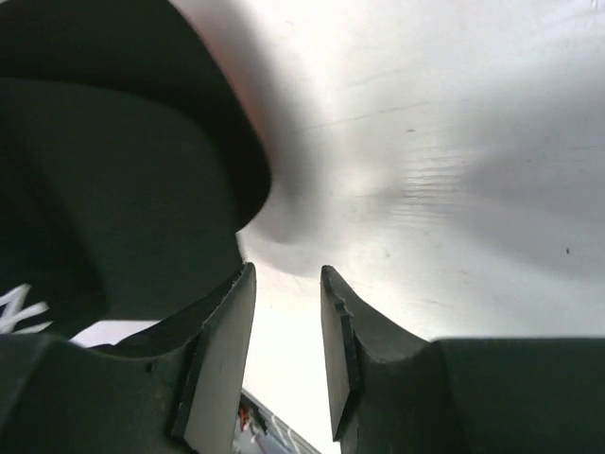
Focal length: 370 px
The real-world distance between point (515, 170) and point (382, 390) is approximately 10.3 cm.
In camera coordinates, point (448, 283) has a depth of 16.8 cm.
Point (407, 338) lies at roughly 7.9 cm from the camera.
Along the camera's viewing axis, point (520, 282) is 14.0 cm out.
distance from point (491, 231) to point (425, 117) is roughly 4.9 cm
